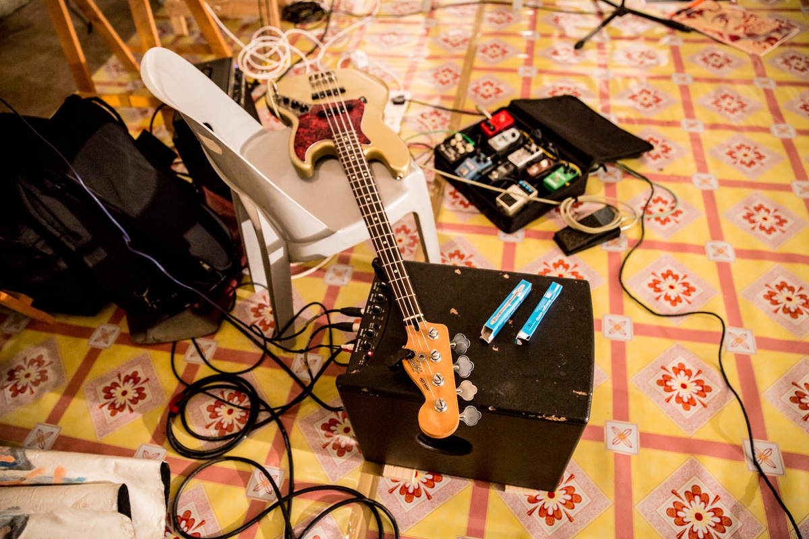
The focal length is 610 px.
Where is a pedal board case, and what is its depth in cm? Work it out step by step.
Location: (555, 134)
Edge pixels: (447, 178), (648, 142)
Size in pixels = sqrt((648 - 447)^2 + (178 - 142)^2) = 204 px
Actual size: about 59.8 cm
Depth = focal length * actual size / size in pixels = 610 * 59.8 / 204 = 178.8 cm
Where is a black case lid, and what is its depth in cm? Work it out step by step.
Location: (580, 129)
Edge pixels: (514, 100), (638, 155)
Size in pixels = sqrt((638 - 514)^2 + (155 - 100)^2) = 136 px
Actual size: about 41.1 cm
Depth = focal length * actual size / size in pixels = 610 * 41.1 / 136 = 184.3 cm
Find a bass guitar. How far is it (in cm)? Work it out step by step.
Location: (353, 144)
Edge pixels: (318, 73), (454, 428)
Size in pixels = sqrt((454 - 318)^2 + (428 - 73)^2) = 380 px
Actual size: about 86.9 cm
Depth = focal length * actual size / size in pixels = 610 * 86.9 / 380 = 139.5 cm
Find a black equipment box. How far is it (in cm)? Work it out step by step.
Location: (501, 378)
Edge pixels: (336, 378), (591, 378)
Size in pixels = 591 - 336 = 255 px
Actual size: about 46.0 cm
Depth = focal length * actual size / size in pixels = 610 * 46.0 / 255 = 110.0 cm
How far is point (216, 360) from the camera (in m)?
1.56
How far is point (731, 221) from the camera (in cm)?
171.2
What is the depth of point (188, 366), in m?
1.55
